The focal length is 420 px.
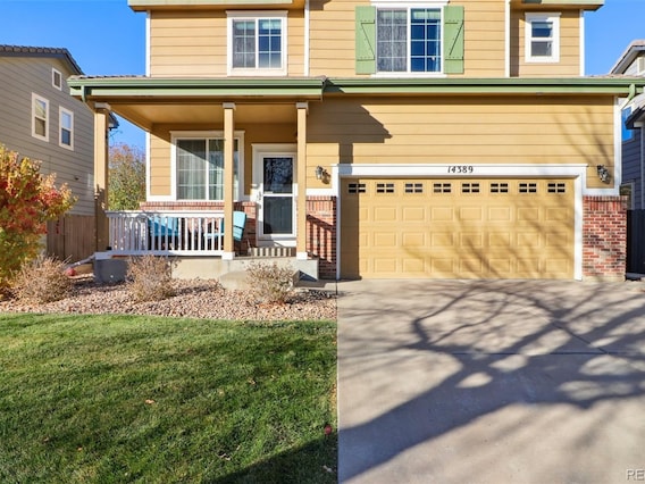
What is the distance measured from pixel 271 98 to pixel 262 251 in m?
3.09

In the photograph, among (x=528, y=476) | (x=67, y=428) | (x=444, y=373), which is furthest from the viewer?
(x=444, y=373)

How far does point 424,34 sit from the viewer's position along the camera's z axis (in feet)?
31.4

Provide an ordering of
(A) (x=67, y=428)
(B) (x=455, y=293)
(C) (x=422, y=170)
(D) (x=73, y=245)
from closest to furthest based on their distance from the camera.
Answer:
(A) (x=67, y=428) → (B) (x=455, y=293) → (C) (x=422, y=170) → (D) (x=73, y=245)

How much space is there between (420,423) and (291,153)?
797 cm

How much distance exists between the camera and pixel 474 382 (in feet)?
11.6

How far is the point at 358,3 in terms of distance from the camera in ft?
31.5

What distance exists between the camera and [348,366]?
388 centimetres

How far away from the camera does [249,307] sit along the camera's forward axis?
626cm

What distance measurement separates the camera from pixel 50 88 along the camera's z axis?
14382 millimetres

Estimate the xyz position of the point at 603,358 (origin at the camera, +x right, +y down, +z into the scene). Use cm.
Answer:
(280, 116, 407)

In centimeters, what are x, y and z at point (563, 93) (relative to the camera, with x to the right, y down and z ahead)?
(507, -311, 860)

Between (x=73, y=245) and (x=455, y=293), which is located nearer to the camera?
(x=455, y=293)

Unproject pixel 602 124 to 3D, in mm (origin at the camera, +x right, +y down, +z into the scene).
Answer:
(6033, -2532, 8797)

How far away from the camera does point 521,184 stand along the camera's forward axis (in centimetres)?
895

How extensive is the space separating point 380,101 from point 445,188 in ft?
7.68

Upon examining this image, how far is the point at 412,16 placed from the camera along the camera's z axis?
960 centimetres

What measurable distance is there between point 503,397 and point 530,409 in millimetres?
237

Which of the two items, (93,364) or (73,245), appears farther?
(73,245)

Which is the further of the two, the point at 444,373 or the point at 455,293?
the point at 455,293

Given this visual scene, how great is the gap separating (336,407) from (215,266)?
19.0 ft

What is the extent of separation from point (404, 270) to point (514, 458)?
21.8ft

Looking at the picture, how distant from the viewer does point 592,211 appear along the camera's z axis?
8.72 meters
